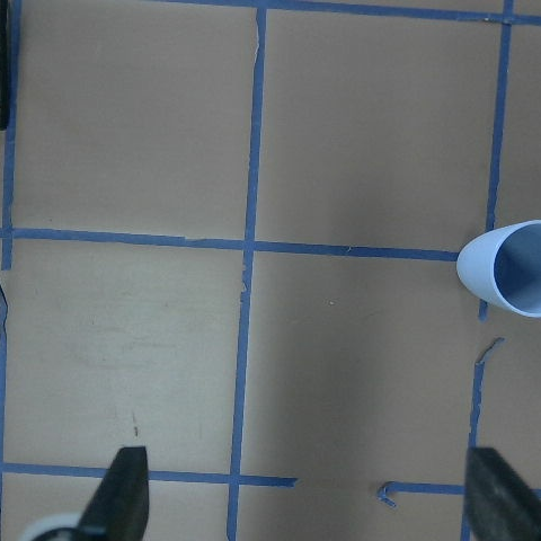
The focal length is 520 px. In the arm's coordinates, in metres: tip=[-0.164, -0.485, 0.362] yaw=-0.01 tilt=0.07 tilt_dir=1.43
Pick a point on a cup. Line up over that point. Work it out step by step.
Cup: pixel (525, 267)
Going straight down, the gripper lands at: (271, 316)
Error right in the picture: about 0.244 m
Error up in the picture: about 0.048 m
Picture right, in the arm's axes = (cos(yaw), sin(yaw)) = (cos(-0.01), sin(-0.01)) = (1.000, -0.010)
Picture up, in the arm's axes = (-sin(yaw), cos(yaw)) = (0.010, 1.000)
Move = error right * picture right + error up * picture up = 0.244 * (1.000, -0.010) + 0.048 * (0.010, 1.000) = (0.244, 0.046) m
Goal = tip + move = (-0.164, -0.485) + (0.244, 0.046) = (0.080, -0.439) m
Distance to move = sqrt(0.244^2 + 0.046^2) = 0.248 m
Lined up to begin with (within 0.02 m)? 0.248 >= 0.02, so no
